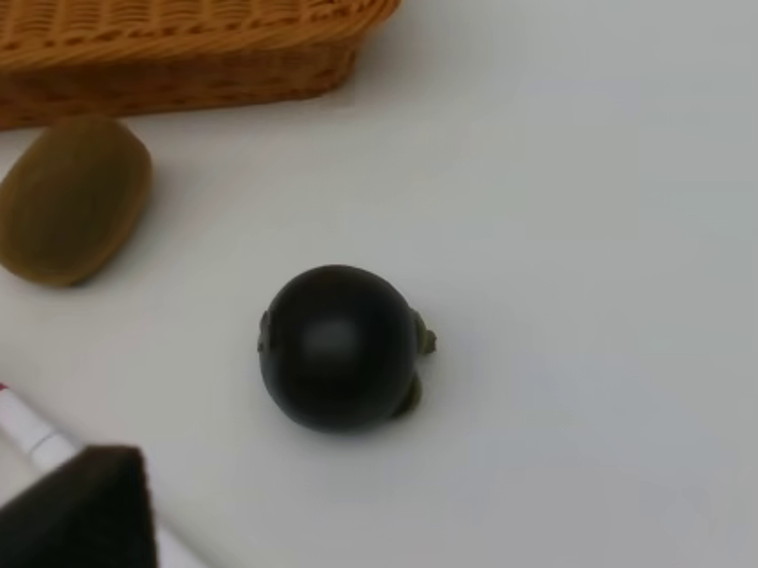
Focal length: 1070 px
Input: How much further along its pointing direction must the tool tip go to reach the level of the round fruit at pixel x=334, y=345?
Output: Approx. 241 mm.
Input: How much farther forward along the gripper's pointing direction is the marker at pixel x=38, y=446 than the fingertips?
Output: About 243 mm along the axis.
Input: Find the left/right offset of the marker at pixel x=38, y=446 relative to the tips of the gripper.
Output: 186 mm to the left or so.
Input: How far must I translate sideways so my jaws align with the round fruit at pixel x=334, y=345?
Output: Should be 72 mm to the left.
